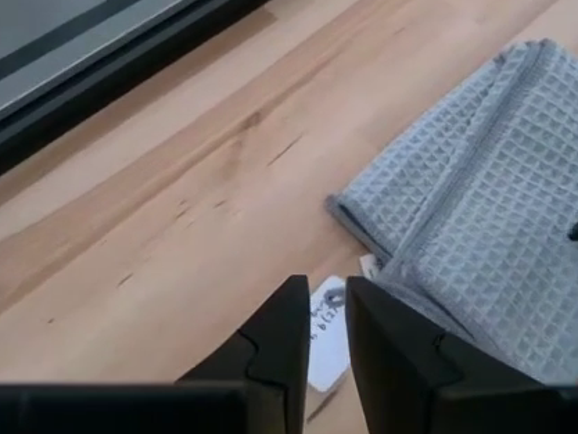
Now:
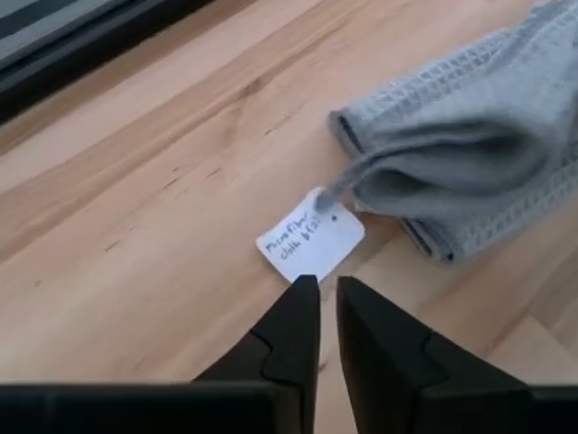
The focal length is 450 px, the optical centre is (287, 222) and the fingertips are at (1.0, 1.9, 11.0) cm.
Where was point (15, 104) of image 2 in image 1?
[36, 140]
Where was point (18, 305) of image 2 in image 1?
[35, 343]
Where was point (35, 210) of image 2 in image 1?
[48, 247]
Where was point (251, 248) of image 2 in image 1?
[257, 280]
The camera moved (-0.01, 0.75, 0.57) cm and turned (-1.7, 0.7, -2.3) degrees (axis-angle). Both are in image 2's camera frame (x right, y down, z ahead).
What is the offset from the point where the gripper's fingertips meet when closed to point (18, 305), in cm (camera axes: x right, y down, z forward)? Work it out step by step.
Same point in image 1: (35, 343)
Lens distortion: small
With the camera's turn undone = (35, 343) rotated by (1.7, -0.7, 2.3) degrees = (25, 319)
Disparity in y = 319 - 305 = 14 px
Pixels from centre = 319 - 222 = 97 px
Depth = (focal length · move down - pixels from centre · move ahead) / disparity = (450 · 0.75 - 97 · 0.57) / 14 = (337.5 - 55.29) / 14 = 282.21 / 14 = 20.2 cm
Right of the camera = (x - centre x) · depth / focal length = (18 - 287) · 20.2 / 450 = -12.1 cm
Down from the camera = (y - centre y) · depth / focal length = (305 - 222) · 20.2 / 450 = 3.7 cm
Offset = (right, down, depth) - fingertips = (-12.1, 3.7, 20.2) - (1.0, 1.9, 11.0) = (-13.1, 1.8, 9.2) cm
Would closing now pinch that exact spot? no
